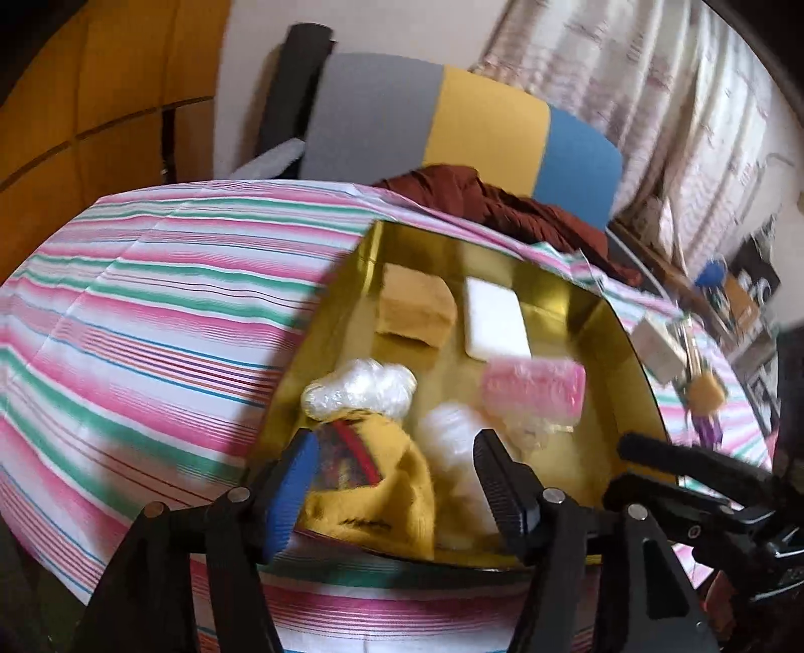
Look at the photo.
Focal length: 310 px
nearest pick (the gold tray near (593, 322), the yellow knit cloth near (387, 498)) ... yellow knit cloth
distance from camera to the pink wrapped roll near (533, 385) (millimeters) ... 164
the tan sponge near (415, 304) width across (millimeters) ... 61
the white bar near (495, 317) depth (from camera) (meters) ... 0.27
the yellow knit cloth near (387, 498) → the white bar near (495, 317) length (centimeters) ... 19
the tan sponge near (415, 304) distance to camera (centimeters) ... 23
